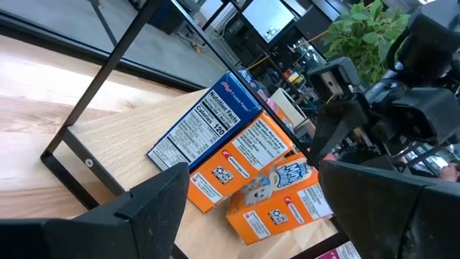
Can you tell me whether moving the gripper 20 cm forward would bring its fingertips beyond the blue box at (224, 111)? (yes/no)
yes

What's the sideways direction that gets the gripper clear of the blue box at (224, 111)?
right

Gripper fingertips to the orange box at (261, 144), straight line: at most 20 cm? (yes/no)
yes

